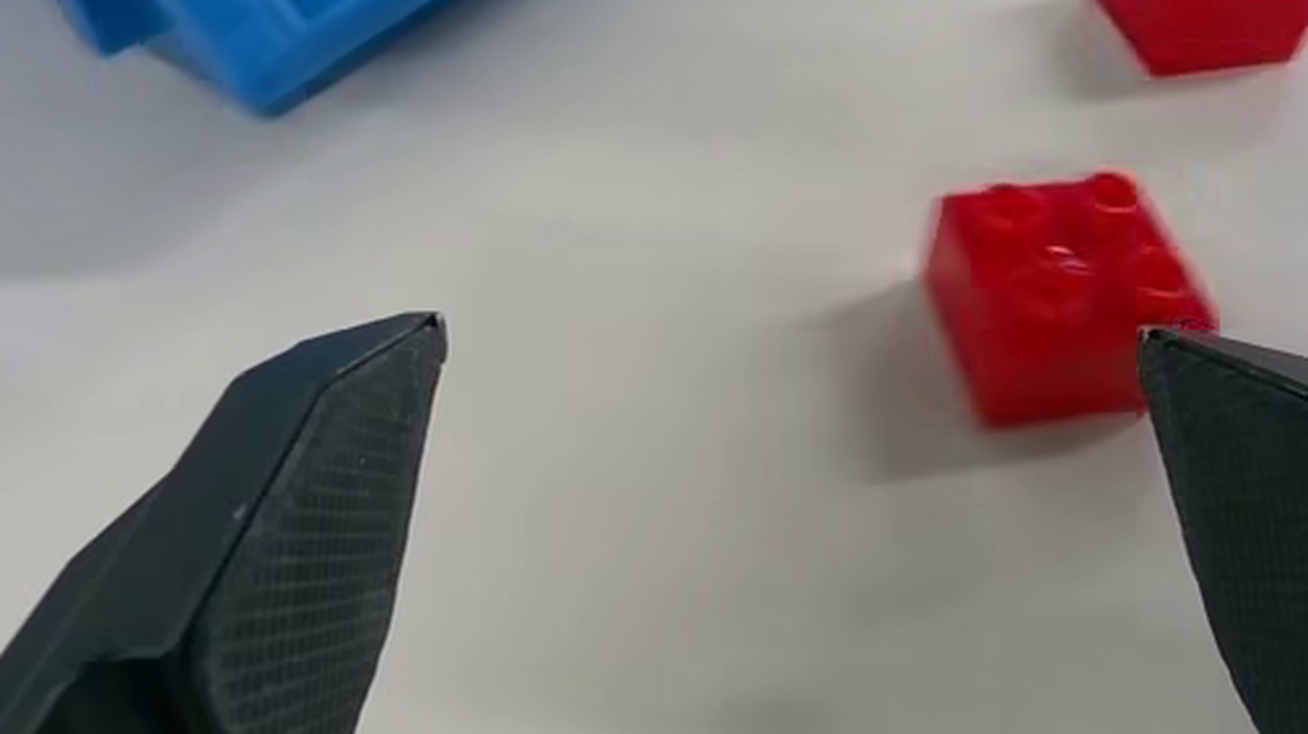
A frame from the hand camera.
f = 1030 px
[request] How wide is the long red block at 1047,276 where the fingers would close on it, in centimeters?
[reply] 4 centimeters.
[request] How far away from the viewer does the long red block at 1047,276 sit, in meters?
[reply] 0.15 meters.
